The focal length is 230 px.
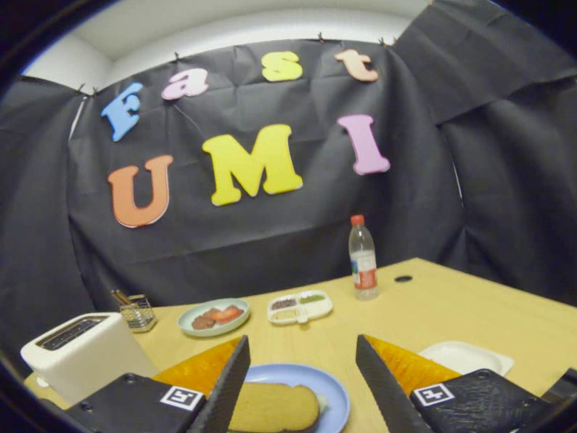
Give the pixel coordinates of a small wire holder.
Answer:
[137,311]

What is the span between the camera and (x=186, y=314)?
57.5cm

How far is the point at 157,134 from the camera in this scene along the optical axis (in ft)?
2.839

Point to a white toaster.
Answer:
(80, 351)

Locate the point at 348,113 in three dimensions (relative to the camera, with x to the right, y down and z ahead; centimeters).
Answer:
(25.1, -53.1, 92.3)

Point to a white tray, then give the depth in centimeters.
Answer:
[469, 354], 18.3 centimeters

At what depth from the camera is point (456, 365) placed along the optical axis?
7.00 inches

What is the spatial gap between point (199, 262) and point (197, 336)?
41.3 centimetres

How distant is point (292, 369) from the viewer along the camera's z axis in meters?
0.266

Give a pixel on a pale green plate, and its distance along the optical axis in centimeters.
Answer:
(213, 317), 55.2 centimeters

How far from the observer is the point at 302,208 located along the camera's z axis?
2.933 ft

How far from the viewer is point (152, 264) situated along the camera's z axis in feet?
2.656

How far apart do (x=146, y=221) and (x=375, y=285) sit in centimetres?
86.7

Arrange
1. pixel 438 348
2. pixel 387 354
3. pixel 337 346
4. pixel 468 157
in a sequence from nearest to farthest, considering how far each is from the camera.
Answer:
pixel 387 354, pixel 438 348, pixel 337 346, pixel 468 157

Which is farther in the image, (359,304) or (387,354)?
(359,304)

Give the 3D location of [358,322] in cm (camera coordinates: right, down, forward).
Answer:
(14.2, 24.9, 42.0)

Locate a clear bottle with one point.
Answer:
(363,258)

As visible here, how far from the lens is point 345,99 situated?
3.034 ft

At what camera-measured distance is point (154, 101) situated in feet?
2.829

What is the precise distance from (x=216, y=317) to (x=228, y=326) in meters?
0.087

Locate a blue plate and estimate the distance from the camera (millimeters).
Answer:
[334, 405], 178 millimeters

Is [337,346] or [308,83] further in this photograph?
[308,83]

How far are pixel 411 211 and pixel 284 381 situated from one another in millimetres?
916
